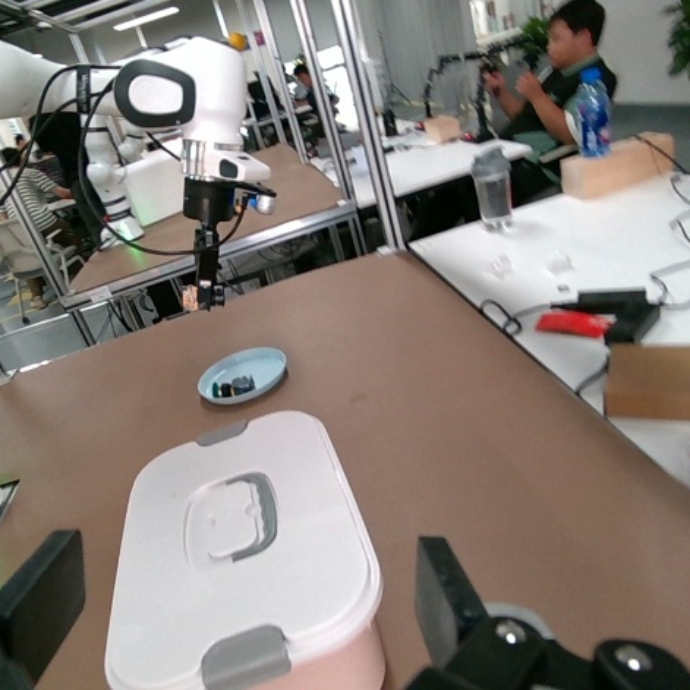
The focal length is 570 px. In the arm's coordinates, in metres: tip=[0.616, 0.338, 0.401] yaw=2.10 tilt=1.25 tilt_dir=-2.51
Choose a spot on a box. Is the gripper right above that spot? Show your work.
Box: at (245, 558)
Going straight down, the gripper lands: below the picture
Error right in the picture ≈ -0.110 m
Error up in the picture ≈ 0.248 m
Picture right, in the arm's axes = (cos(yaw), sin(yaw)) = (cos(2.10), sin(2.10)) = (-0.505, 0.863)
Picture up, in the arm's axes = (-sin(yaw), cos(yaw)) = (-0.863, -0.505)
Move = error right * picture right + error up * picture up = -0.110 * (-0.505, 0.863) + 0.248 * (-0.863, -0.505) = (-0.158, -0.220) m
Goal = tip + move = (0.616, 0.338) + (-0.158, -0.220) = (0.458, 0.118) m
Distance to move = sqrt((-0.158)^2 + (-0.220)^2) = 0.271 m
Lined up (within 0.02 m)? 0.271 >= 0.02, so no
